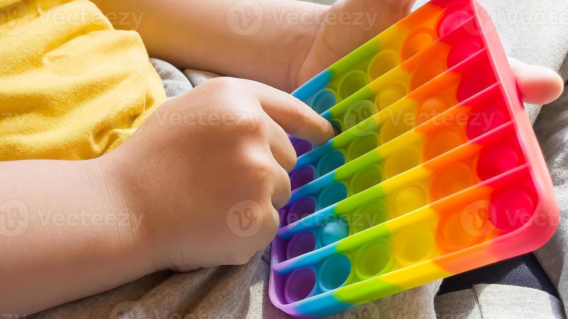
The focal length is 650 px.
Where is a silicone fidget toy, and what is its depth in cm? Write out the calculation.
Pixel: (411, 165)
Opposite edges: (310, 318), (496, 34)
Span in pixels = sqrt((496 - 310)**2 + (318 - 34)**2) = 339 px
Real span ~ 13.0 cm
Distance from the camera = focal length * real span / span in pixels = 650 * 13.0 / 339 = 24.9 cm
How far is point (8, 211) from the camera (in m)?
0.240
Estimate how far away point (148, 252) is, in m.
0.252
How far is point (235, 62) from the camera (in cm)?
34.6
